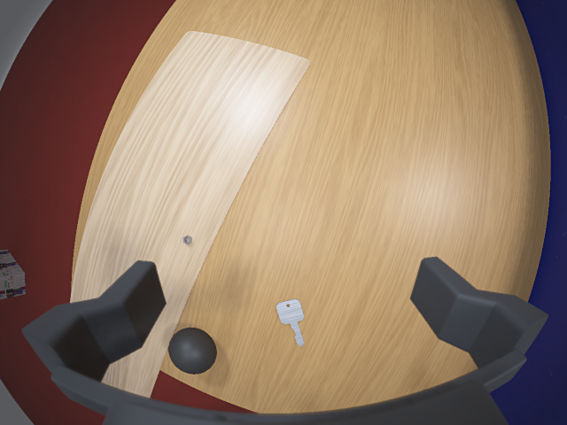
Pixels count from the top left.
Of the ball seen at [192, 351] and the key seen at [291, 316], the one with the larger depth is the key.
The z-distance from the camera to the nut seen at [185, 239] is 0.261 metres.
The surface at [330, 362] lies at roughly 0.242 metres from the camera.
The surface at [330, 362] and the ball seen at [192, 351] are 0.158 metres apart.
The z-distance from the camera to the surface at [315, 60] is 0.258 metres.
